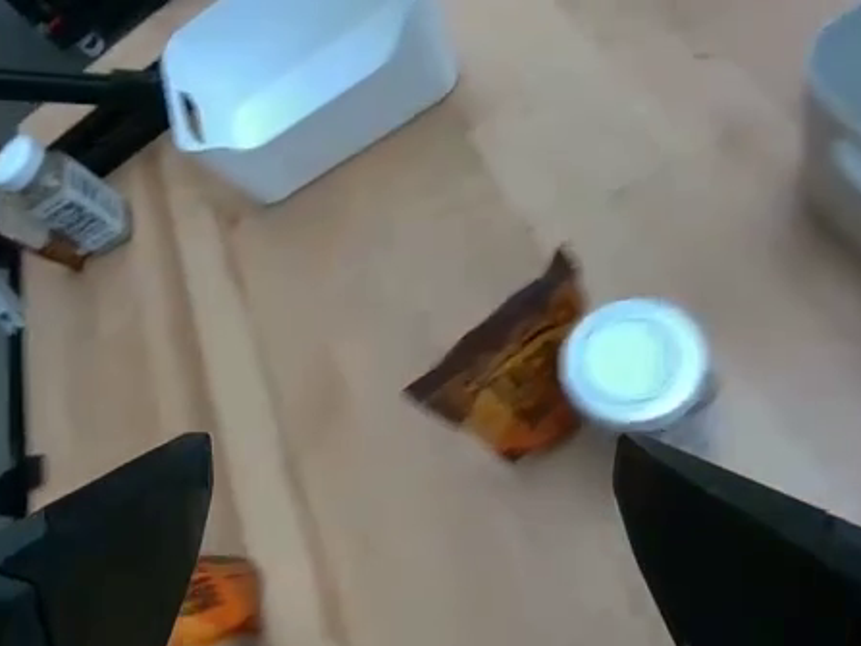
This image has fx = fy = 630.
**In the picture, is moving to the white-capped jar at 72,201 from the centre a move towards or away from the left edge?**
towards

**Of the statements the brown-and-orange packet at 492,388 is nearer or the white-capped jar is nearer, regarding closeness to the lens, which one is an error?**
the white-capped jar is nearer

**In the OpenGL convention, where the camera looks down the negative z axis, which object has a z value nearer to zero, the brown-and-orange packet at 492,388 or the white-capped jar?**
the brown-and-orange packet

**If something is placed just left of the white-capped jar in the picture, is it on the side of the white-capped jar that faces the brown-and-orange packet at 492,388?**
no

